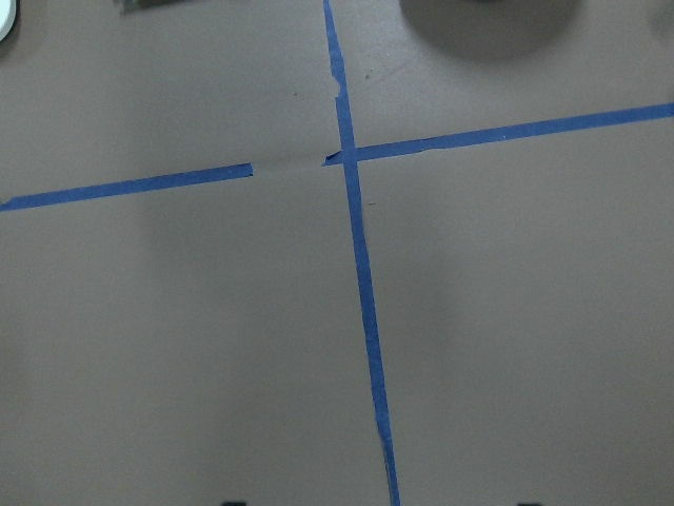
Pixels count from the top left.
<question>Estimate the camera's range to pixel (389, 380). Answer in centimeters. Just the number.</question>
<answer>33.8</answer>
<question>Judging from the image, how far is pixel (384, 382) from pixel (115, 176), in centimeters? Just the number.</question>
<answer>24.8</answer>
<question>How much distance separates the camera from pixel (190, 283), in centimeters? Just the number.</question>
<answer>35.2</answer>
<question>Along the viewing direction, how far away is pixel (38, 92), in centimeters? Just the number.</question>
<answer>37.2</answer>
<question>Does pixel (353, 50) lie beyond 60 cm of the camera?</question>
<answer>no</answer>
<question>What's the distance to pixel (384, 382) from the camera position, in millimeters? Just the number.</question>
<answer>338</answer>
